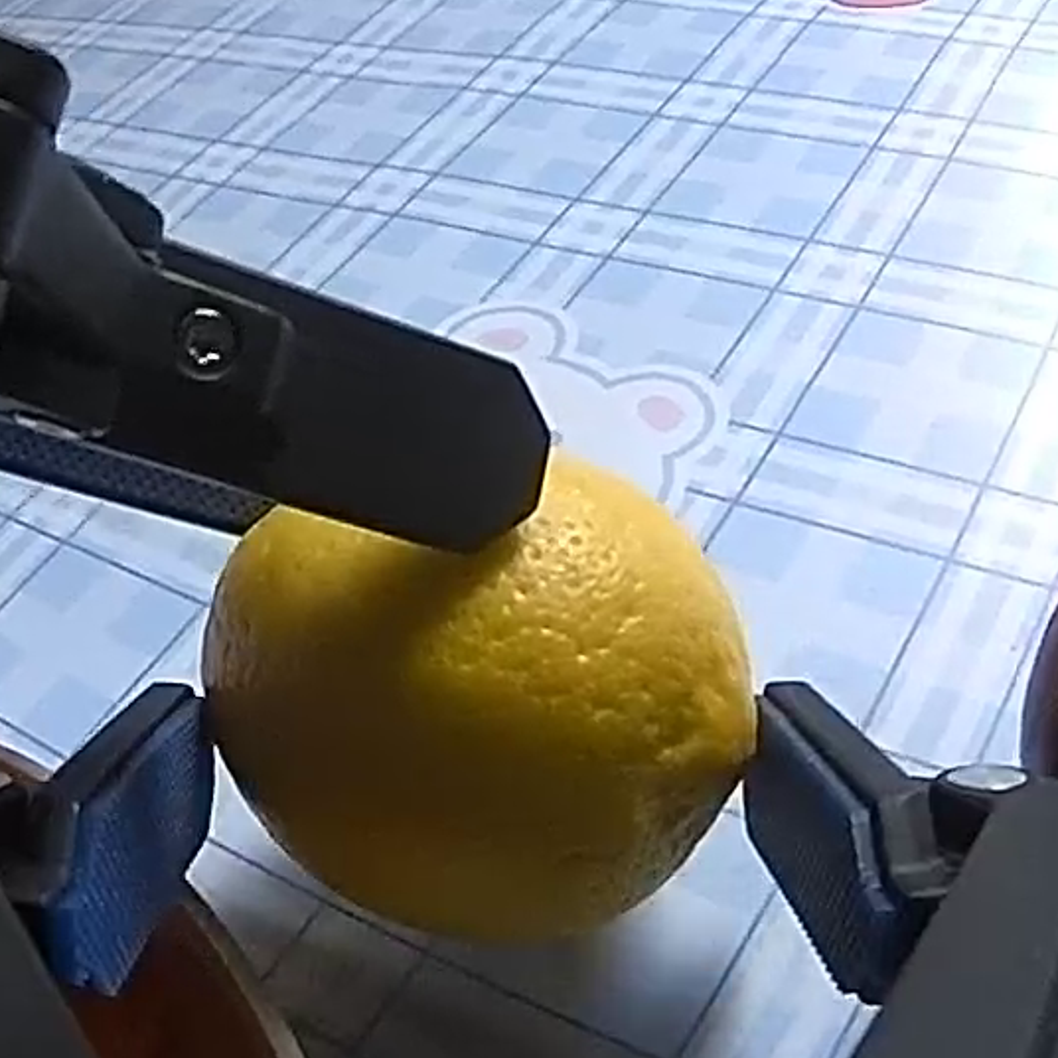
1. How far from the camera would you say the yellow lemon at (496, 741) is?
0.119 m
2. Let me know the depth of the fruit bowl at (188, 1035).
0.139 m
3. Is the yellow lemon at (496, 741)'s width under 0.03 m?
Nope
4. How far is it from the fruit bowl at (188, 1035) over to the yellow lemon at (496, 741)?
0.053 m
